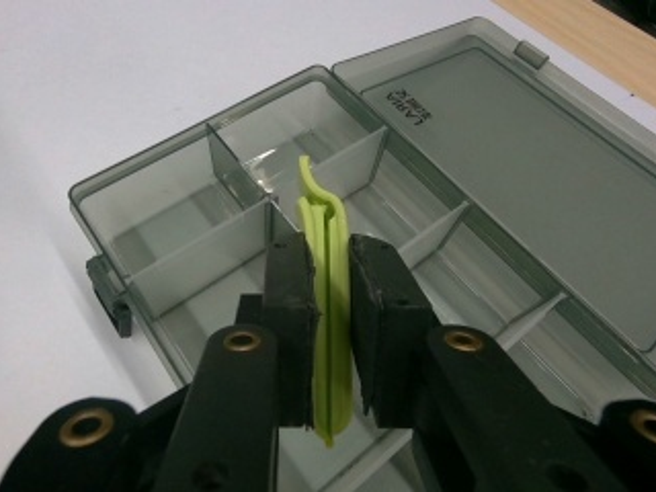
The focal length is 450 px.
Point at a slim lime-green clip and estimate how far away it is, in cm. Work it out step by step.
Pixel: (318, 208)
Endpoints: (320, 188), (339, 431)
Span in the image = √((339 - 320)² + (431 - 188)²) = 244 px
Physical span ≈ 4.7 cm
Depth = focal length · physical span / span in the image = 450 · 4.7 / 244 = 8.7 cm
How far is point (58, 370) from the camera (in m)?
0.18
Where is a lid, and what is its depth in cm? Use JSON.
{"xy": [591, 191], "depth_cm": 22.7}
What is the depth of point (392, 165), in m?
0.21
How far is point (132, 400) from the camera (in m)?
0.18
